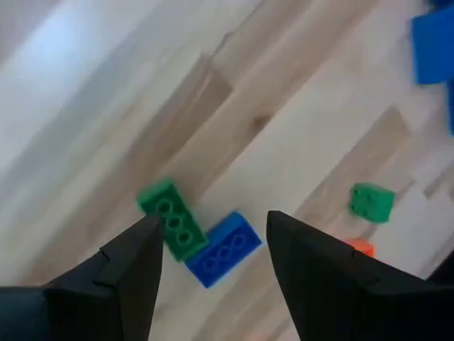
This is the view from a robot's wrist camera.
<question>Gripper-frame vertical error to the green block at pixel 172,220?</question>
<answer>2.4 inches down</answer>
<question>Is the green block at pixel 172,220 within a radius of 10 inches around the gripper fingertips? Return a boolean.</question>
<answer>true</answer>
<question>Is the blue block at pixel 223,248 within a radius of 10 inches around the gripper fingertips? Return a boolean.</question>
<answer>true</answer>
